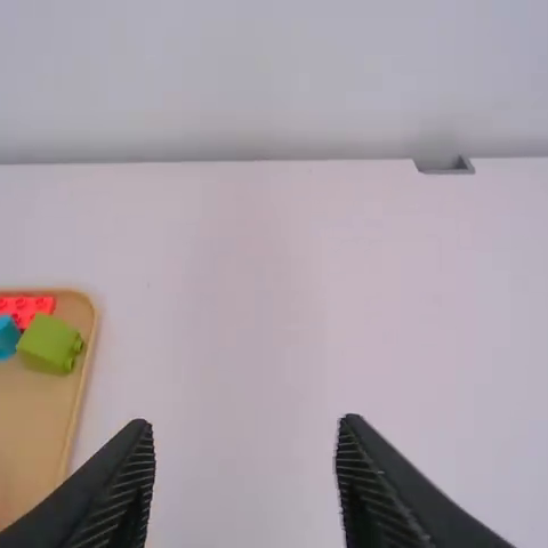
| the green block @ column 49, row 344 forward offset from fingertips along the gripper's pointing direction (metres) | 0.194 |
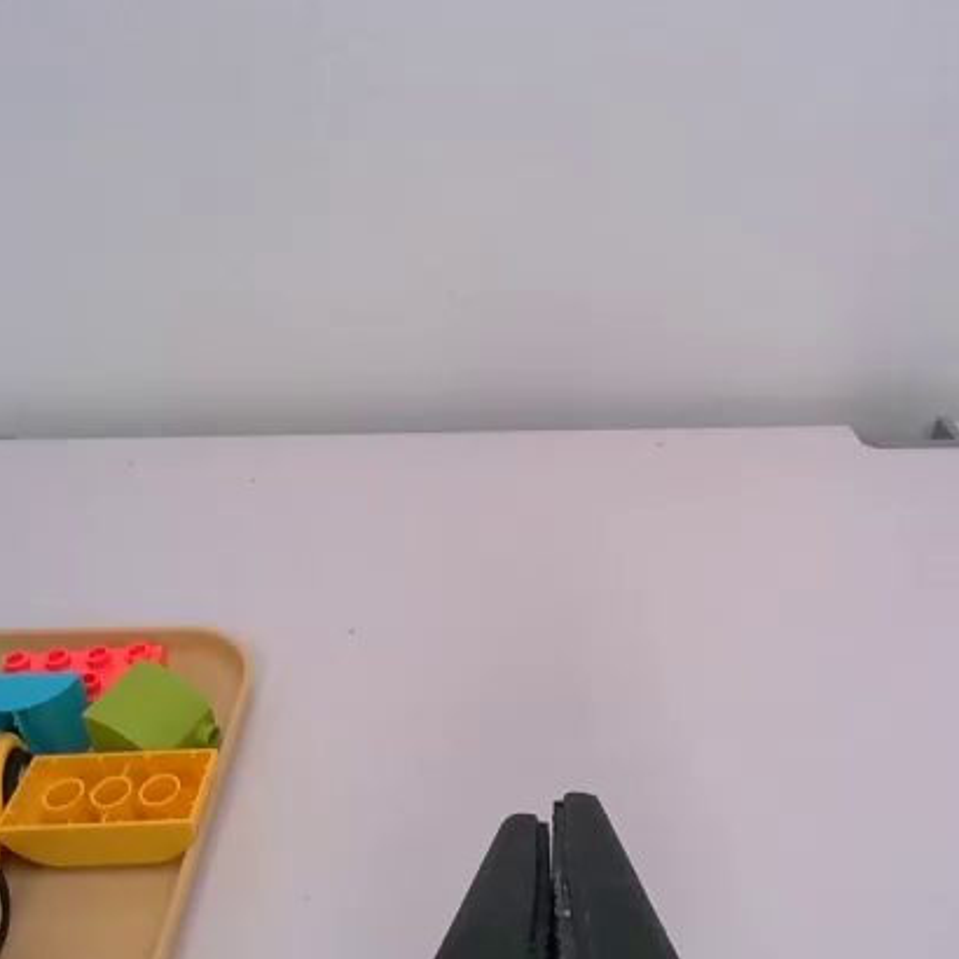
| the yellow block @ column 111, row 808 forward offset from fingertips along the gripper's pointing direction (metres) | 0.154 |
